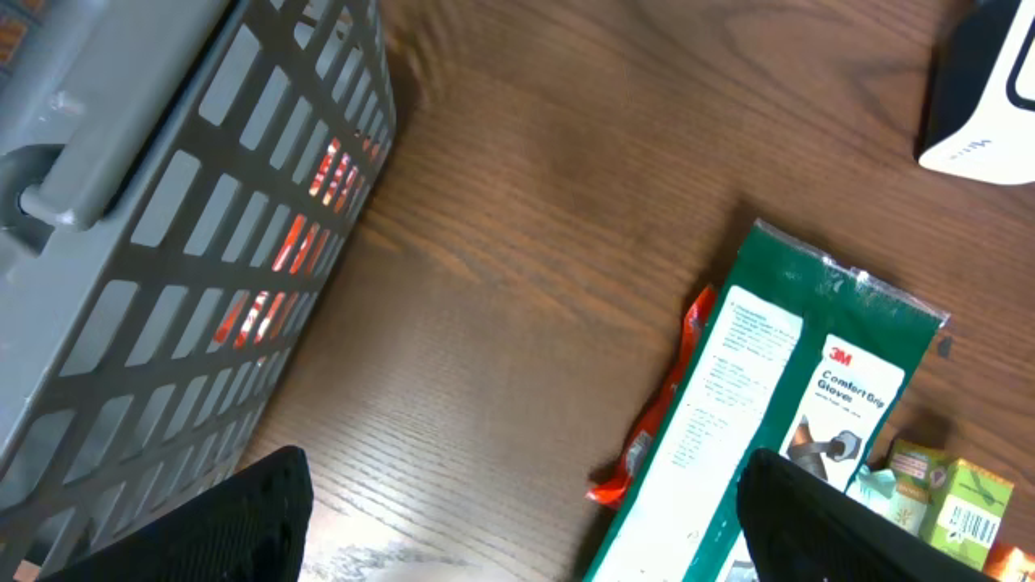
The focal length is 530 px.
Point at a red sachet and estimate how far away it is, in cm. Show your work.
Location: (605, 493)
Edge pixels: (601, 503), (716, 295)
Size in the image = √((716 − 601)² + (503 − 295)²) = 238 px
Real size ≈ 16.2 cm
Distance from the camera = focal length × real size / size in the image = 530 × 16.2 / 238 = 36.1 cm
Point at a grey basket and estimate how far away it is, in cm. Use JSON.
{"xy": [159, 293], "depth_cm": 14.6}
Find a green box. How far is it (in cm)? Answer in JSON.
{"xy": [972, 495], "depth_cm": 31.9}
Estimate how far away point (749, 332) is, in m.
0.33
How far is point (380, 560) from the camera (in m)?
0.36
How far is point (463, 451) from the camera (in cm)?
36.3
